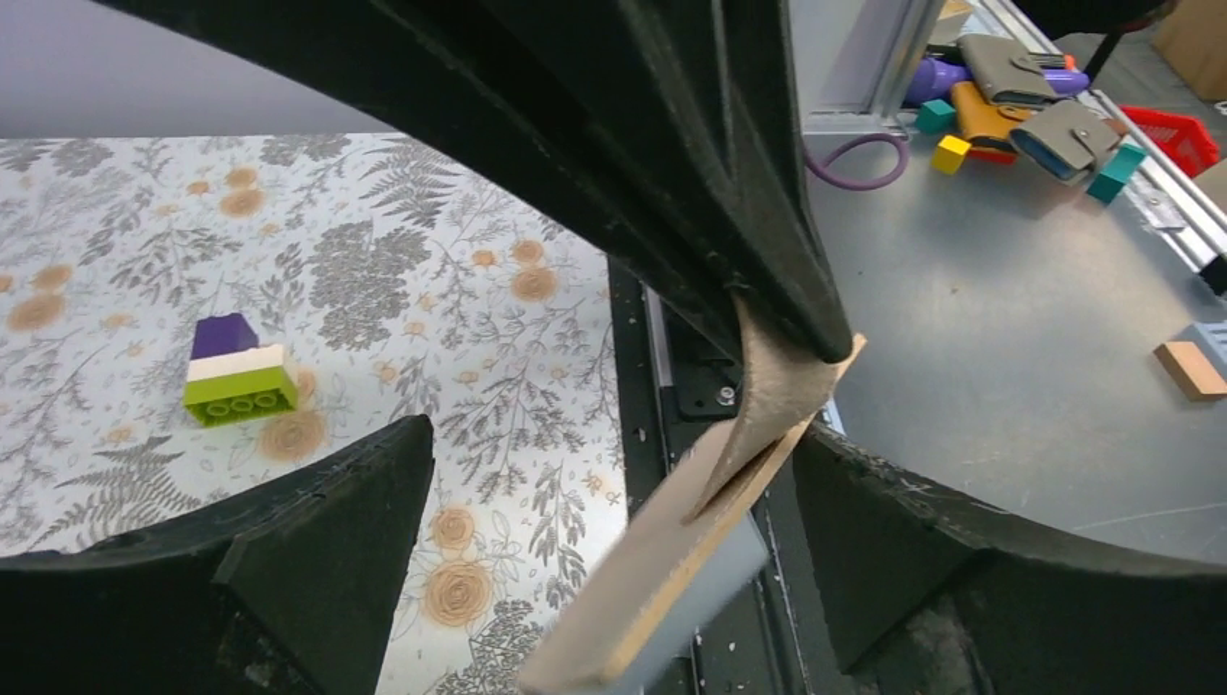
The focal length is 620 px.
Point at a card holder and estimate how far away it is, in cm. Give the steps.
Position in the image: (1067, 141)
Endpoints: (1034, 116), (1103, 163)
Size in the image = sqrt((1103 - 1034)**2 + (163 - 116)**2) = 83 px
Real size ~ 8.1 cm
Depth = focal length * real size / size in the image = 620 * 8.1 / 83 = 60.5 cm
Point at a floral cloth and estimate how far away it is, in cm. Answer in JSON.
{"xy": [427, 293], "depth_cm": 52.7}
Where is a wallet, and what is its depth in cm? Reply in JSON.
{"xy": [1007, 73], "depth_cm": 68.6}
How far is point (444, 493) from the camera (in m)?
0.42
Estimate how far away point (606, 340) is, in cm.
50.1
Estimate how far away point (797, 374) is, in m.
0.11
